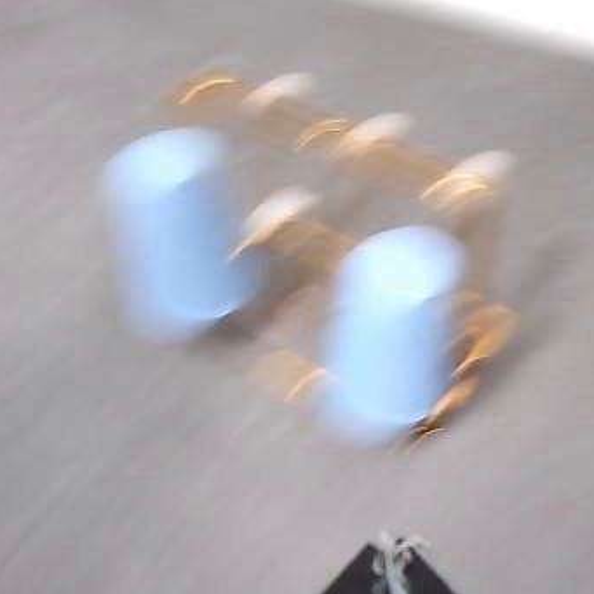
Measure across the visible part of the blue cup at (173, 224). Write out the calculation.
Actual size ≈ 13.3 cm
Edges: (147, 136), (205, 328)
Size in the image = √((205 − 147)² + (328 − 136)²) = 201 px
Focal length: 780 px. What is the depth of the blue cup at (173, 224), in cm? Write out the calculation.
Distance = focal length × actual size / size in the image = 780 × 13.3 / 201 = 51.6 cm
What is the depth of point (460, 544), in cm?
50.5
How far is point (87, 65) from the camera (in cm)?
80.0
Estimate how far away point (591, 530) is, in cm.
51.0
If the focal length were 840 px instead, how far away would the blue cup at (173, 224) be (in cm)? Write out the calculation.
Distance = focal length × actual size / size in the image = 840 × 13.3 / 201 = 55.6 cm
